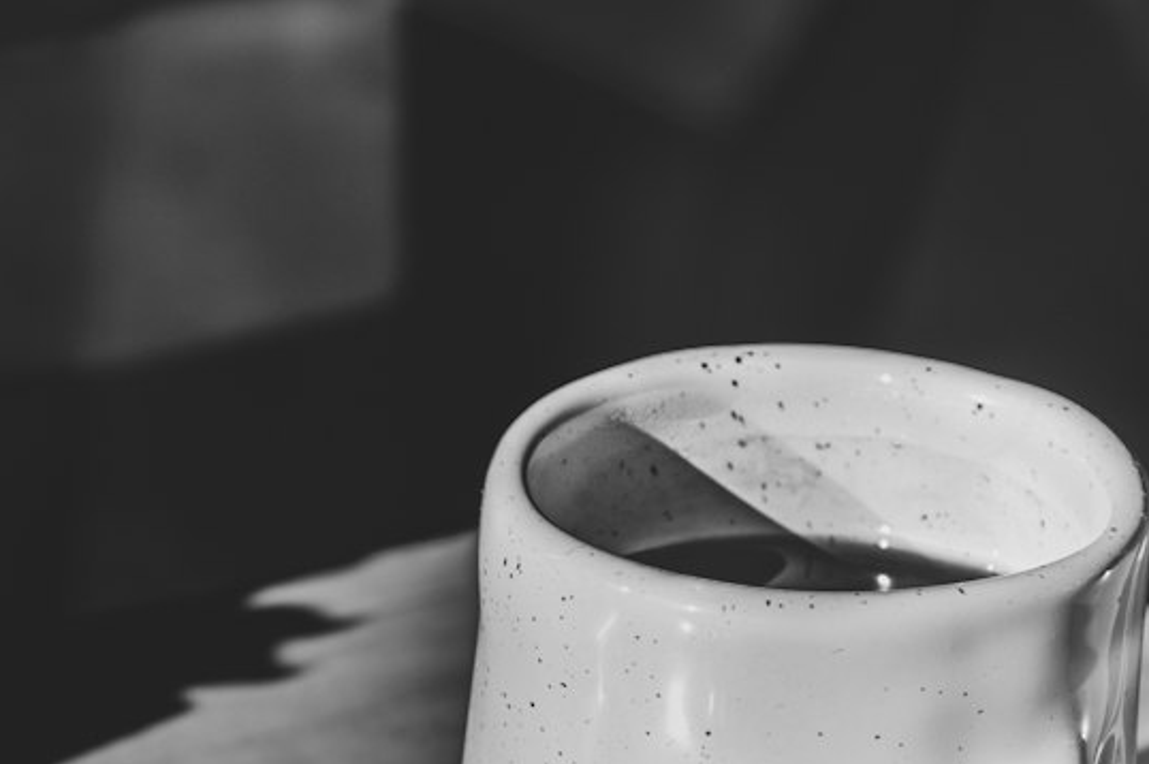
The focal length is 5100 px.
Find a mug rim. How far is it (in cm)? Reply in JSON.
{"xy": [816, 605], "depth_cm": 61.3}
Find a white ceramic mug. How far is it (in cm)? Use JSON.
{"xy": [806, 741], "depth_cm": 61.9}
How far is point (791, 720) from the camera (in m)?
0.618
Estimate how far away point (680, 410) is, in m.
0.682
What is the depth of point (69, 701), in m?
0.810
